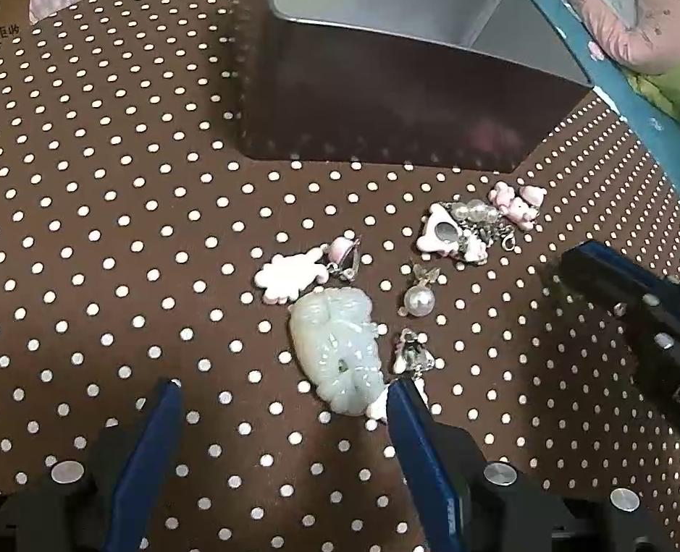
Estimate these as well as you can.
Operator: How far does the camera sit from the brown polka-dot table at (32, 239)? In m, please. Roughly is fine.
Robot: 0.13 metres.
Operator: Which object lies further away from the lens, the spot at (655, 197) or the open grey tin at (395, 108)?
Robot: The more distant is the spot at (655, 197).
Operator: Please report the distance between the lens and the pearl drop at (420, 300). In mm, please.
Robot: 164 millimetres, roughly.
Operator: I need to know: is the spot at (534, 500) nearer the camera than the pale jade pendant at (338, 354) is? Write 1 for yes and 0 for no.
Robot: 1
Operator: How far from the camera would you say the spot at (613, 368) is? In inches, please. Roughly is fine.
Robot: 8 inches or so.
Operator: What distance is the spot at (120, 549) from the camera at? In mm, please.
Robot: That's 60 millimetres.
